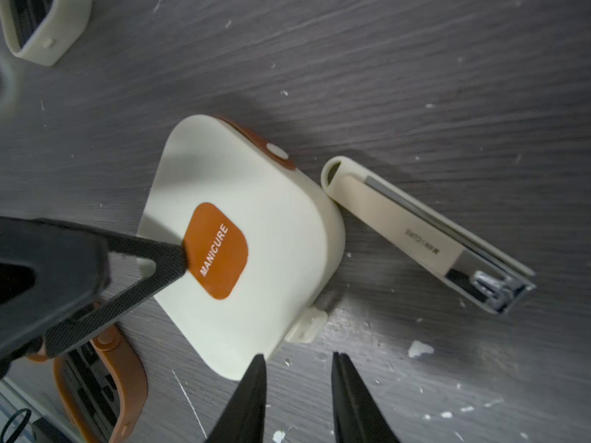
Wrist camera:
Operator: Could you tell me the width of the cream nail clipper?
Robot: 2.2 cm
Operator: I'm wondering how far the cream nail clipper at pixel (423,233) is from the shut cream case at pixel (270,229).
Robot: 6.2 cm
